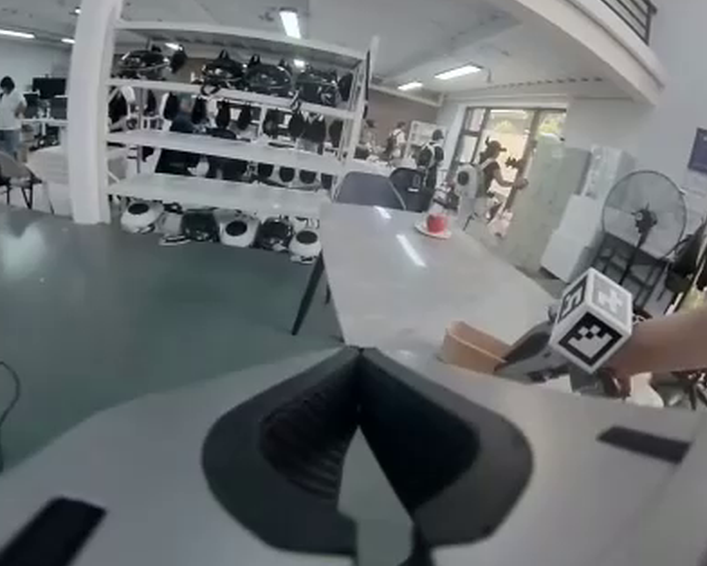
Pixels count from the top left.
Input: For my depth test, please say which of the surface at <119, 346> and the surface at <307, 58> is the farther object.
Output: surface at <307, 58>
Input: what is distance of the surface at <199, 336> to the camera
Report lengths in metres. Number only.
Output: 1.34
Input: Order the surface at <513, 255> and the surface at <495, 45> by distance to the camera: which is closest?
Output: surface at <495, 45>
Input: How far off is the surface at <184, 328> from whoever took this picture? Report lengths in metres. Number only.
Output: 1.34
Input: Can you tell how far the surface at <422, 219> is from the camera? Report lengths in metres. Number only.
Output: 1.19
Input: Now find how far the surface at <495, 45> is from the surface at <199, 336>. Report lengths in metres. Number only.
Output: 4.18
Input: Quick check: how far is the surface at <422, 219> from the surface at <307, 58>? Report lengths in metres. Number only.
Output: 1.74
